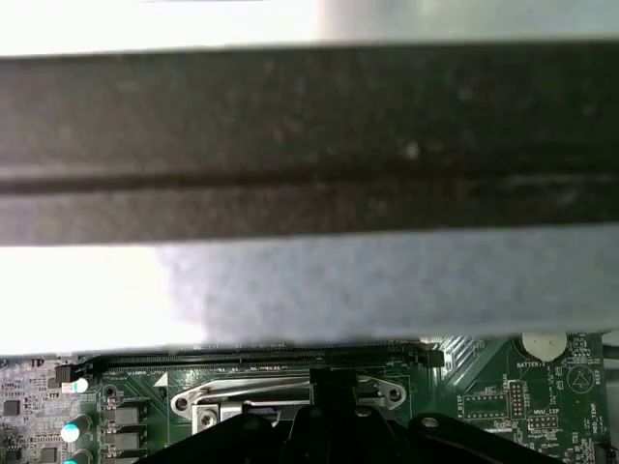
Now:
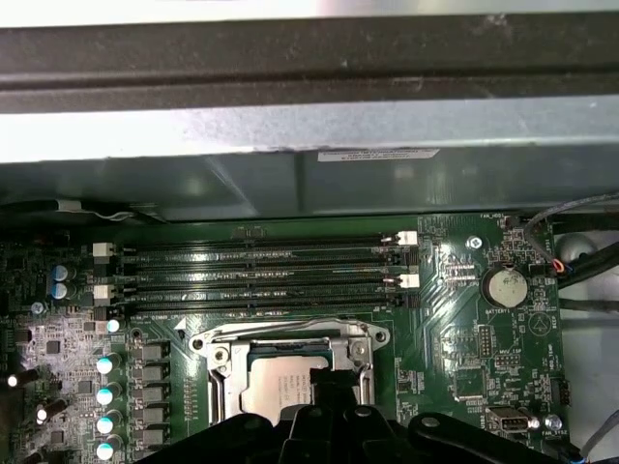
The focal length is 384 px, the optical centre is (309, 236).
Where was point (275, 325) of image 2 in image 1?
[272, 382]
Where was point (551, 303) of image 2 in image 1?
[594, 354]
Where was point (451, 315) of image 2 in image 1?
[477, 369]
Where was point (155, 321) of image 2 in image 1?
[131, 377]
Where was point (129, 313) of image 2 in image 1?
[99, 370]
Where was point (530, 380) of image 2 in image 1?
[570, 445]
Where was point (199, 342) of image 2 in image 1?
[183, 402]
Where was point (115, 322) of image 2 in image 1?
[83, 381]
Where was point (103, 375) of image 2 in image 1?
[70, 443]
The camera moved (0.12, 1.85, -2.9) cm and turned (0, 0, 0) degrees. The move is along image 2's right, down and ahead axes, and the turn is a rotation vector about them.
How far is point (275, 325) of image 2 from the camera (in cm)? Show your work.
Match in image 1: (272, 382)
Lens distortion: small
Without the rotation = (272, 382) rotated by (0, 0, 0) degrees = (272, 382)
Parallax in y = 382 - 325 = 57 px
Pixels from centre = 382 - 236 = 146 px
Depth = (focal length * move down - pixels from centre * move ahead) / parallax = (384 * 1.85 - 146 * (-2.9)) / 57 = (710.4 - (-423.4)) / 57 = 1133.8 / 57 = 19.9 cm
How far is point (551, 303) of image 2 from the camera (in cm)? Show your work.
Match in image 1: (594, 354)
Lens distortion: small
Without the rotation = (594, 354) rotated by (0, 0, 0) degrees = (594, 354)
Parallax in y = 354 - 303 = 51 px
Pixels from centre = 354 - 236 = 118 px
Depth = (focal length * move down - pixels from centre * move ahead) / parallax = (384 * 1.85 - 118 * (-2.9)) / 51 = (710.4 - (-342.2)) / 51 = 1052.6 / 51 = 20.6 cm
